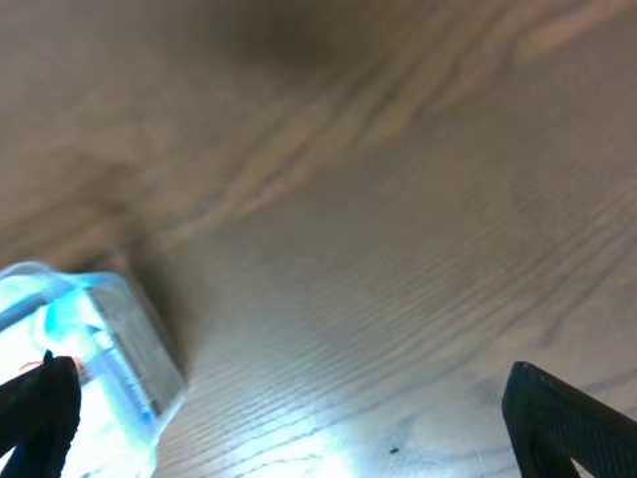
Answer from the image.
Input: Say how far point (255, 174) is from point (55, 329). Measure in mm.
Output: It's about 172mm.
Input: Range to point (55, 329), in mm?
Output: 276mm.
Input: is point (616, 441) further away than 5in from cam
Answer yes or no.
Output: No.
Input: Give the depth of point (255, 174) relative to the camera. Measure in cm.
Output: Around 30.7cm.
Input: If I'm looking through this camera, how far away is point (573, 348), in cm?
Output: About 30.5cm.
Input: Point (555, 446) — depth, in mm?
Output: I'd say 83mm.
